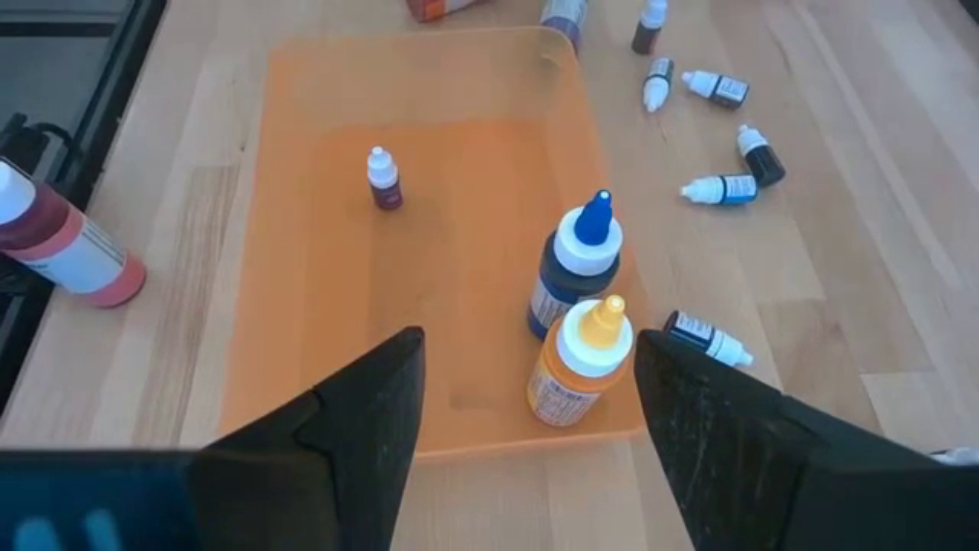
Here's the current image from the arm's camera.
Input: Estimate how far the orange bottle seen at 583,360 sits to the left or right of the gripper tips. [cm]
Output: right 2.4 centimeters
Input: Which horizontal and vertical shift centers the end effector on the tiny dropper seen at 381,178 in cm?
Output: left 7.6 centimeters and up 0.5 centimeters
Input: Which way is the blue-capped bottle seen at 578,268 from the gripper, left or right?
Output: right
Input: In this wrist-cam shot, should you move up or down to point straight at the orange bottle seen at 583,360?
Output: down
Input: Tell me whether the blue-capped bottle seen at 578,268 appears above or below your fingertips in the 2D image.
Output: above
